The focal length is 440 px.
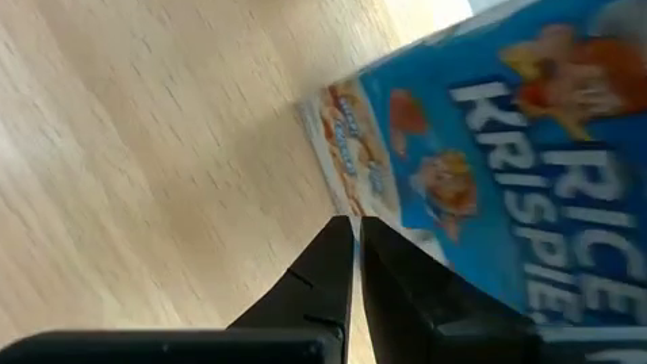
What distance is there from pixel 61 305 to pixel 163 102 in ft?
0.209

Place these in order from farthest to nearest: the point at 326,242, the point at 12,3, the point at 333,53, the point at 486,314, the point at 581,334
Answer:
the point at 333,53 > the point at 12,3 > the point at 326,242 > the point at 486,314 > the point at 581,334

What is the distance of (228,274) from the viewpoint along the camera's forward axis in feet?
0.462

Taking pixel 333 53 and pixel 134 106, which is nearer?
pixel 134 106

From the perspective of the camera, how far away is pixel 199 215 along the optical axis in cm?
13.6

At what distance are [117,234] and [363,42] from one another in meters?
0.100

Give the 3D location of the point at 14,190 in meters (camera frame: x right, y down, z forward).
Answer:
(-0.082, 0.002, 0.116)

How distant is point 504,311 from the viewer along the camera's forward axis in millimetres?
64

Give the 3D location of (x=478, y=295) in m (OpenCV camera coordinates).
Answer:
(0.024, 0.017, 0.068)

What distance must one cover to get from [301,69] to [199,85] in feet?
0.109

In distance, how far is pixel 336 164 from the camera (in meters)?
0.142

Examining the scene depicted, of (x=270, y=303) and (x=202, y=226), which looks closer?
(x=270, y=303)

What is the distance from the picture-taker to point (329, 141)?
14.0 centimetres

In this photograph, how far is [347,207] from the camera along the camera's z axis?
14.7 centimetres

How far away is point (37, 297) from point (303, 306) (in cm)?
9.5

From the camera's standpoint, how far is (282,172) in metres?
0.145

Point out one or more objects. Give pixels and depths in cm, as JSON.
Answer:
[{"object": "shelf board", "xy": [96, 127], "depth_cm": 12.3}]

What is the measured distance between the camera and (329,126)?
137mm
